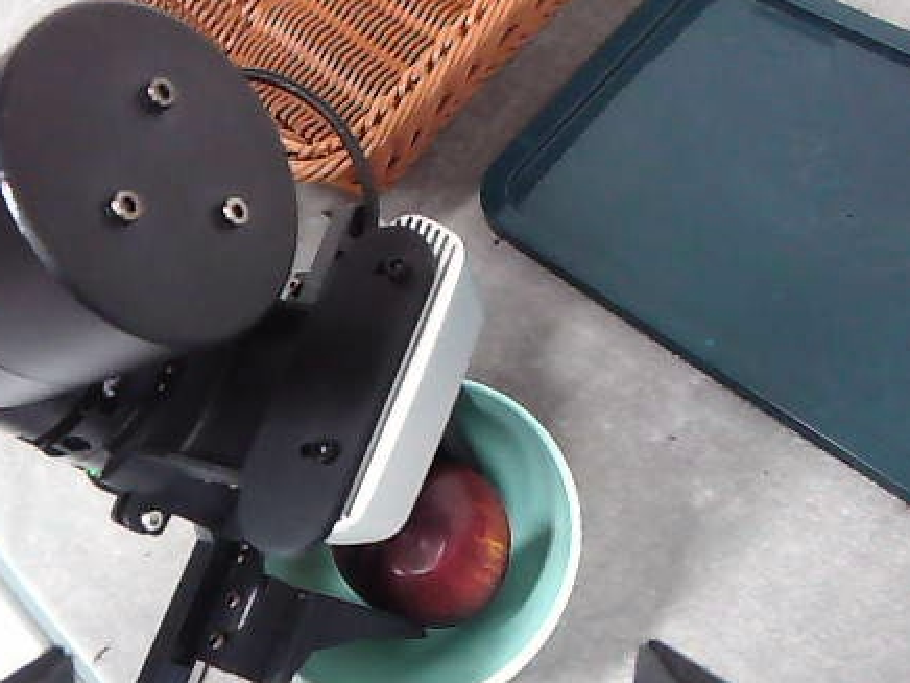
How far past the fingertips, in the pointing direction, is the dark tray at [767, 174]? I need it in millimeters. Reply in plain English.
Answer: The gripper's remaining advance to be level with the dark tray at [767, 174] is 292mm.
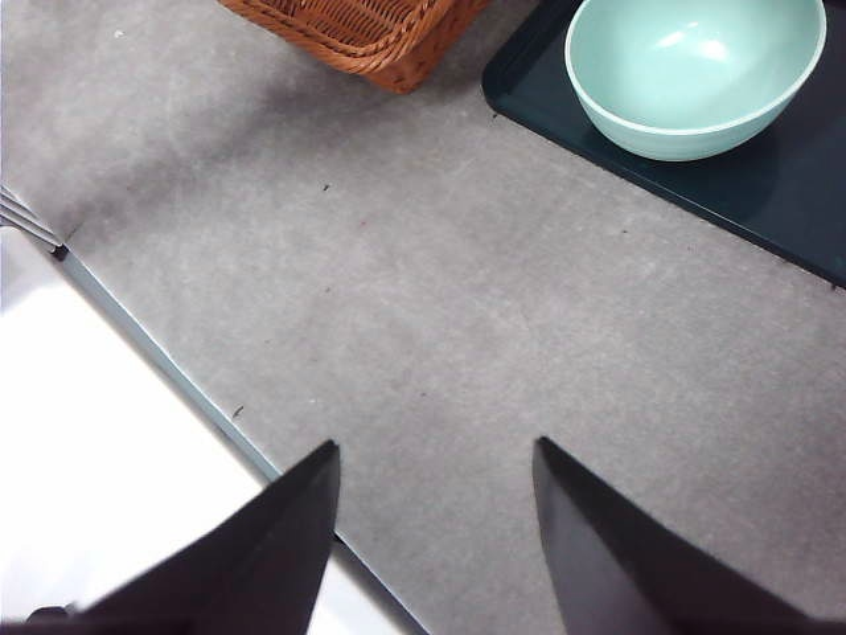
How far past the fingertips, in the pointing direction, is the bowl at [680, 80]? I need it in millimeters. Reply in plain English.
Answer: The gripper's remaining advance to be level with the bowl at [680, 80] is 274mm.
